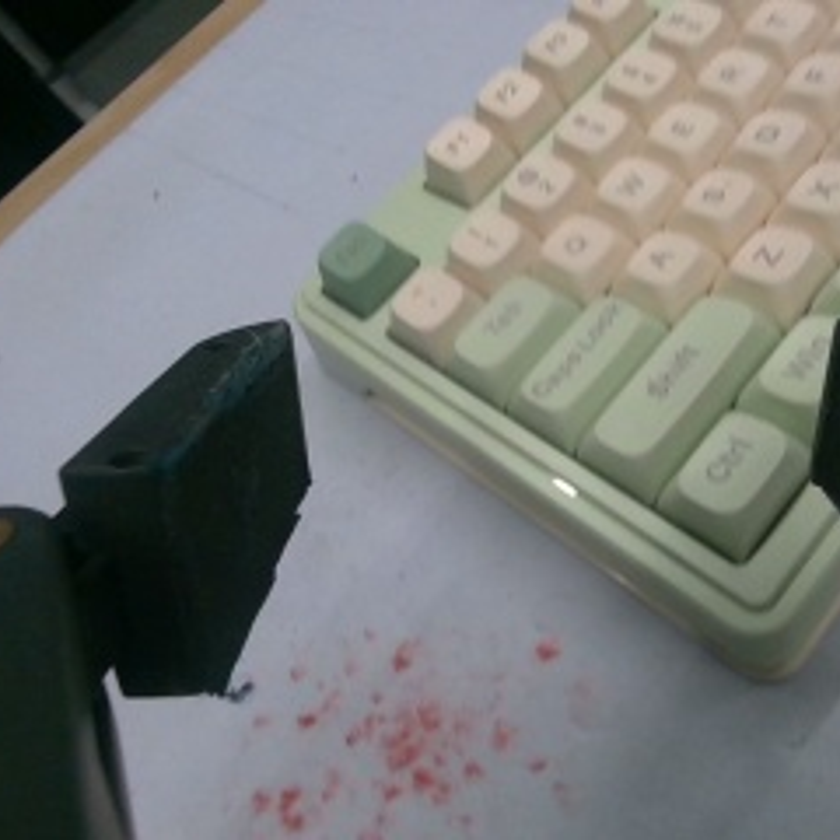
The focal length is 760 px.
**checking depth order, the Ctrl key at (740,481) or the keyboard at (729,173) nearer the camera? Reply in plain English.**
Weighing the Ctrl key at (740,481) against the keyboard at (729,173) for camera distance, the nearer is the Ctrl key.

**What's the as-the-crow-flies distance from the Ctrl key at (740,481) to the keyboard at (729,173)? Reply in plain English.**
In the real scene, the Ctrl key at (740,481) and the keyboard at (729,173) are separated by 71 mm, point to point.

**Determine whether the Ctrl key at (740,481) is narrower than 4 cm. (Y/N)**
Y

